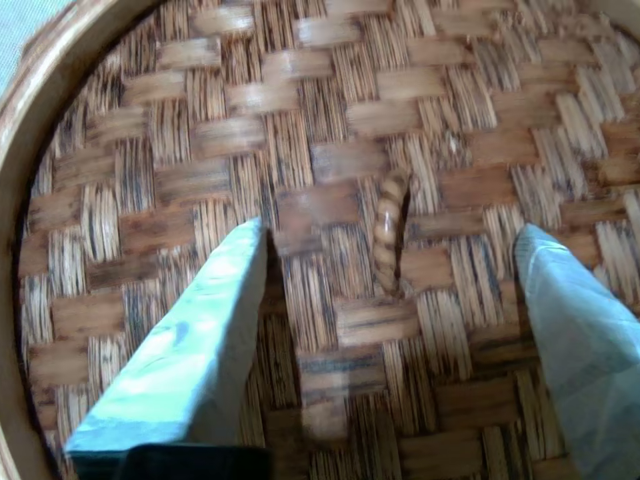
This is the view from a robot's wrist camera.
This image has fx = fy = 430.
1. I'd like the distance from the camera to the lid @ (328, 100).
About 0.14 meters.
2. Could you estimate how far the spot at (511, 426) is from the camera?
The depth is 0.12 meters.
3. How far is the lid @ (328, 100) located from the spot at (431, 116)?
That's roughly 0.03 meters.
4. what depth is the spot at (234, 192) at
Somewhere near 0.13 meters.
